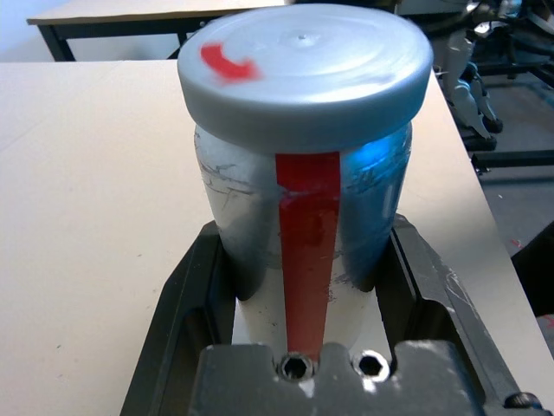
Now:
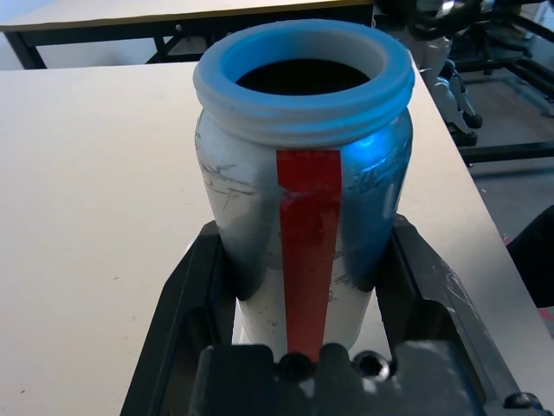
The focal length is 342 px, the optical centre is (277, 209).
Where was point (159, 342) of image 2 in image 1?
on the gripper
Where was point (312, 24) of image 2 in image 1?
moved
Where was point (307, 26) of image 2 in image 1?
moved
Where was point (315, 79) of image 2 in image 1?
moved
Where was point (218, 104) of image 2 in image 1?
moved
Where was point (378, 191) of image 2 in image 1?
on the gripper
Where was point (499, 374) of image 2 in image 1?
on the gripper
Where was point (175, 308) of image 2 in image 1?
on the gripper
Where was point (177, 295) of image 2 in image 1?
on the gripper
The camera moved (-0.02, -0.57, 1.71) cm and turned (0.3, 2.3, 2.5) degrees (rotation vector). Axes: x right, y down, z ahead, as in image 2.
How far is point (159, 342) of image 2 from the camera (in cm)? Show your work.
Match in image 1: it moves with the camera, so can't triangulate
Depth by eye ~ 7.0 cm
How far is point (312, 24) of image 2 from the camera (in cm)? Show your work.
Match in image 1: it moved, so can't triangulate
Depth by eye ~ 7.9 cm
